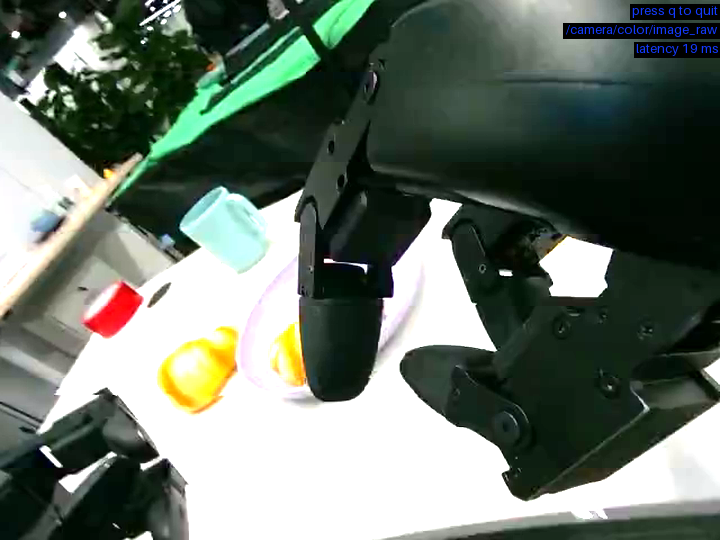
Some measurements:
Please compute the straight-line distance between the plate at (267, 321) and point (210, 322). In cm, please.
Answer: Around 14.7 cm
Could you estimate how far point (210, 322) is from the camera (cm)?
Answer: Around 53.8 cm
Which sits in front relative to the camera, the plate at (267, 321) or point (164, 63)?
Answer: The plate at (267, 321)
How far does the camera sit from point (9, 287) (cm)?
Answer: Around 172.5 cm
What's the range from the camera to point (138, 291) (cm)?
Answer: Around 80.8 cm
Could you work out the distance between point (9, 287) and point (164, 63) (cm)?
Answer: Around 272.9 cm
